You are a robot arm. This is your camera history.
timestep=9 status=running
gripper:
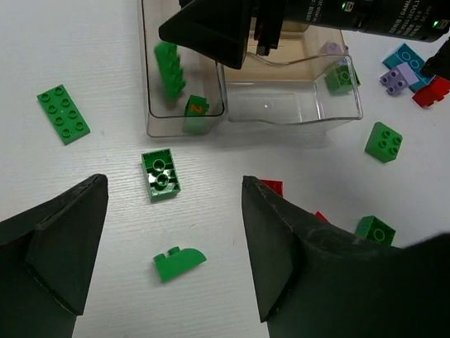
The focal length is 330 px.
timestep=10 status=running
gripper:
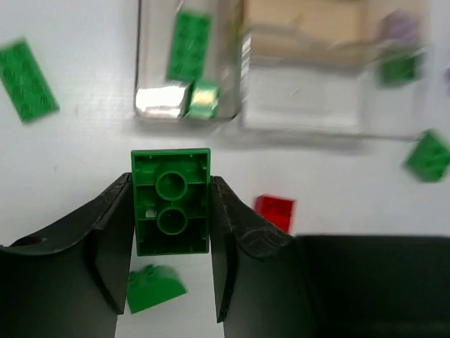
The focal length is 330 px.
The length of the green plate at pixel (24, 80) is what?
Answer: 6.6 cm
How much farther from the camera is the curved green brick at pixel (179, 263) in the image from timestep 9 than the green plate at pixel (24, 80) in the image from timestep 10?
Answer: 4.2 cm
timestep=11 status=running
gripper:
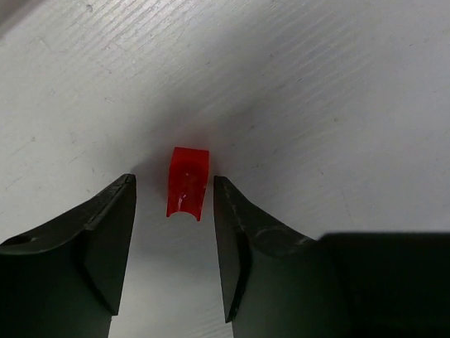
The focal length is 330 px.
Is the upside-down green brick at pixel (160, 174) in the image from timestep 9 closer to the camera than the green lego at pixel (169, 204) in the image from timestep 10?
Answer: nope
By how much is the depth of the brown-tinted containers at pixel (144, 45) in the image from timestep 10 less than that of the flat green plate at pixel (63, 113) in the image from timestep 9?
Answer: 6.4 cm
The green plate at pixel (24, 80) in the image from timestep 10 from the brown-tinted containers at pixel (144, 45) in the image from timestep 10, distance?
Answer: 10.7 cm
